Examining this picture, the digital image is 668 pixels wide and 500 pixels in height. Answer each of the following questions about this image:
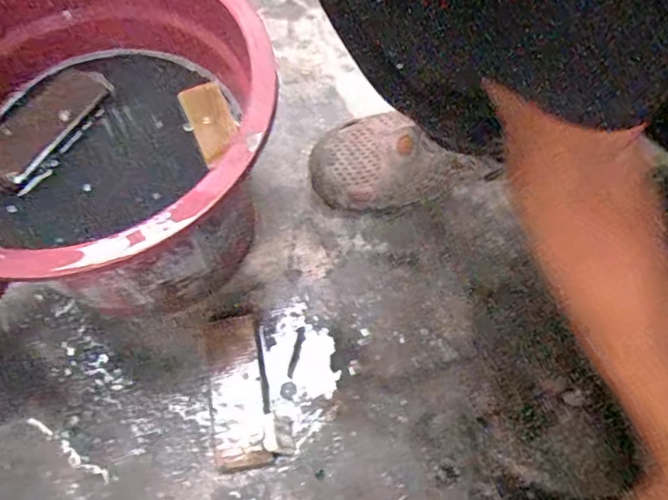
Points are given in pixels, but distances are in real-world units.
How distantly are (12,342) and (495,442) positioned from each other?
1.510 ft

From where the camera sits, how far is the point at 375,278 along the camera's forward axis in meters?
0.565

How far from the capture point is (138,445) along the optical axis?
1.611ft

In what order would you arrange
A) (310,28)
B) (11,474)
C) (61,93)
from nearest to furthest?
(11,474) → (61,93) → (310,28)

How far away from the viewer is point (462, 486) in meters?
0.489

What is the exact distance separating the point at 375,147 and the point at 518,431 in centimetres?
30.5

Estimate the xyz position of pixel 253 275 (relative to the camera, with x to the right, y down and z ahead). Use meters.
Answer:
(-0.081, 0.026, 0.560)

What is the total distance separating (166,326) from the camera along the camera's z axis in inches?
20.59

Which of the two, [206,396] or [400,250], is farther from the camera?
[400,250]

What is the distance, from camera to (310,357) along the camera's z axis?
527 mm

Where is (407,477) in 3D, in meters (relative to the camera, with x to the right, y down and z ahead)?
(0.064, 0.198, 0.489)

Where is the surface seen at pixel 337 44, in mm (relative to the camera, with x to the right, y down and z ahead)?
(5, -259, 698)

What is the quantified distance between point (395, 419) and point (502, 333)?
0.447ft

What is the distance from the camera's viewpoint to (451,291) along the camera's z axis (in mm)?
561

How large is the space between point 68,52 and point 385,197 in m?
0.341

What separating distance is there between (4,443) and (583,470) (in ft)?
1.687

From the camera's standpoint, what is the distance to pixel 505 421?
1.689 ft

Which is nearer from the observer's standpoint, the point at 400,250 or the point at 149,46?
the point at 149,46

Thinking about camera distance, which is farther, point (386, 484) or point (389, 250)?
point (389, 250)

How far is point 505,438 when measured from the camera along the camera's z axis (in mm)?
508

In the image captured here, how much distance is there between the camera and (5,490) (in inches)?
18.71

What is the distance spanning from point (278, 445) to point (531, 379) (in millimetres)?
246

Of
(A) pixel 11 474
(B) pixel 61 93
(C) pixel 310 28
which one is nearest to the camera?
(A) pixel 11 474
